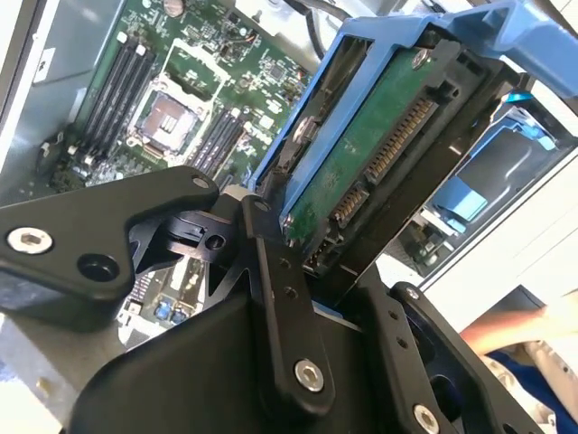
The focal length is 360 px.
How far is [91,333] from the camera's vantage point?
6.6 cm

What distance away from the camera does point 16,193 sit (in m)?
0.379

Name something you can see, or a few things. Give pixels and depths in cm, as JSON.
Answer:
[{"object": "disk", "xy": [379, 149], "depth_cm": 9.7}]

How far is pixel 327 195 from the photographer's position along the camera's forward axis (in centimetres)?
11.2

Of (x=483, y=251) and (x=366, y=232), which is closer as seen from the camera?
(x=366, y=232)

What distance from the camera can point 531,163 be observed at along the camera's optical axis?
1.112 feet

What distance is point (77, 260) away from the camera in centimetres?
6.6

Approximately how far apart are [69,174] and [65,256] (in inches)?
18.50

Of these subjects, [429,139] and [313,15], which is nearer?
[429,139]

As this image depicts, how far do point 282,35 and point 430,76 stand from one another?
358 mm

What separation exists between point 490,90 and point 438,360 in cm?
7.3

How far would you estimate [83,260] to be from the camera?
0.222ft

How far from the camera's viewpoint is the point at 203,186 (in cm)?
11.1

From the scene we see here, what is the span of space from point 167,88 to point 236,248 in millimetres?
362

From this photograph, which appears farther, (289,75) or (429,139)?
(289,75)

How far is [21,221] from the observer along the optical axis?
0.067 metres

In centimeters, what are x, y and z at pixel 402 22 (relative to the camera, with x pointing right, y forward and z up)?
(3.5, 10.7, 5.8)

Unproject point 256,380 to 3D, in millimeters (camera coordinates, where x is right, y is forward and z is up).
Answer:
(-6, 68, -32)
